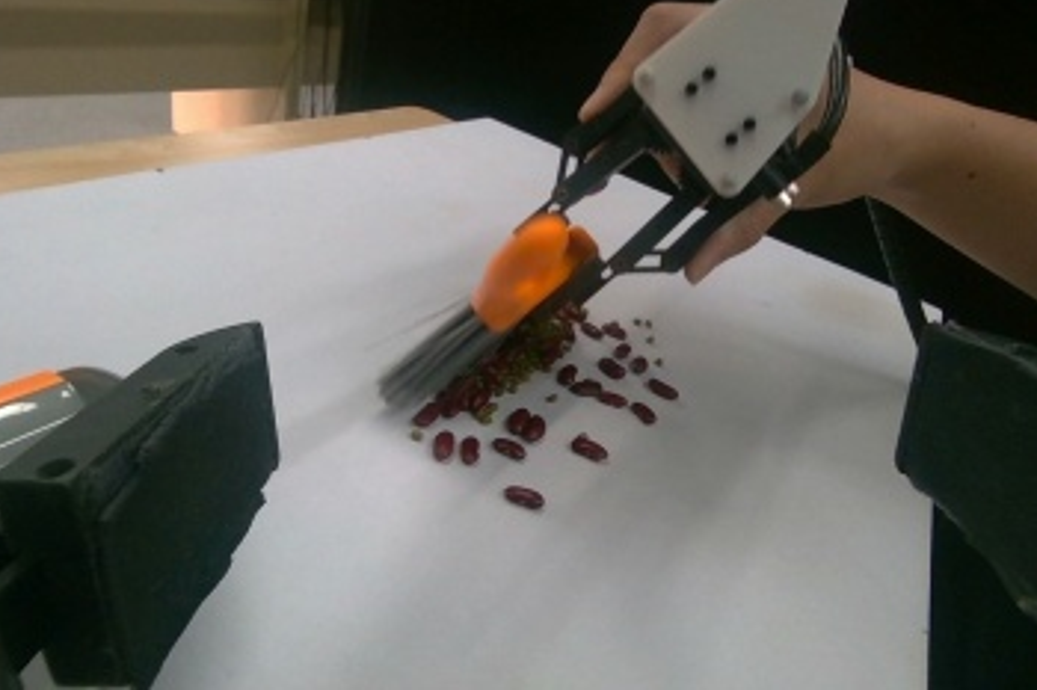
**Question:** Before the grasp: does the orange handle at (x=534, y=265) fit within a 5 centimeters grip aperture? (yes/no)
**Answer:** yes

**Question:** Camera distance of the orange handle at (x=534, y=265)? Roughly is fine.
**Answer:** 0.27 meters

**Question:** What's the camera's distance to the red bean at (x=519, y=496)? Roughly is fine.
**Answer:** 0.26 meters

